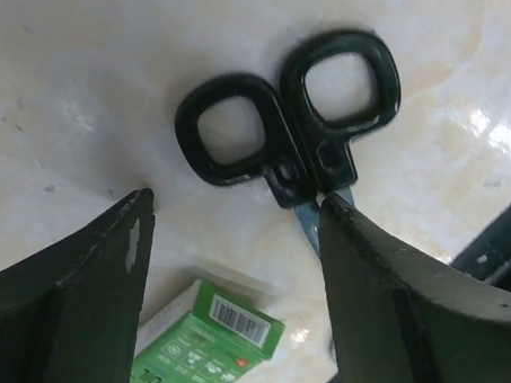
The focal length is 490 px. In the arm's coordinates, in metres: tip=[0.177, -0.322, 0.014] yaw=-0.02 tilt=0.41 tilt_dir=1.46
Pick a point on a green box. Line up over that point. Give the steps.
Green box: at (208, 338)
Spot straight below the gripper: (230, 198)
Error right in the image: about -0.007 m
Error up in the image: about -0.043 m
Image right, in the arm's axes = (cos(yaw), sin(yaw)) = (cos(-0.02), sin(-0.02)) = (1.000, -0.020)
Image up, in the arm's axes = (-sin(yaw), cos(yaw)) = (0.020, 1.000)
Move = error right * image right + error up * image up = -0.007 * (1.000, -0.020) + (-0.043) * (0.020, 1.000) = (-0.008, -0.043) m
Target = tip + move = (0.177, -0.322) + (-0.008, -0.043) = (0.169, -0.365) m
Distance to move = sqrt((-0.008)^2 + (-0.043)^2) = 0.044 m
Lined up before the move (within 0.02 m)? 0.044 >= 0.02, so no
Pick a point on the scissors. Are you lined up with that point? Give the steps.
Scissors: at (305, 165)
Spot straight below the gripper: (230, 198)
Error right in the image: about 0.022 m
Error up in the image: about 0.013 m
Image right, in the arm's axes = (cos(yaw), sin(yaw)) = (cos(-0.02), sin(-0.02)) = (1.000, -0.020)
Image up, in the arm's axes = (-sin(yaw), cos(yaw)) = (0.020, 1.000)
Move = error right * image right + error up * image up = 0.022 * (1.000, -0.020) + 0.013 * (0.020, 1.000) = (0.022, 0.013) m
Target = tip + move = (0.177, -0.322) + (0.022, 0.013) = (0.199, -0.309) m
Distance to move = sqrt(0.022^2 + 0.013^2) = 0.026 m
Lined up (within 0.02 m)? 0.026 >= 0.02, so no
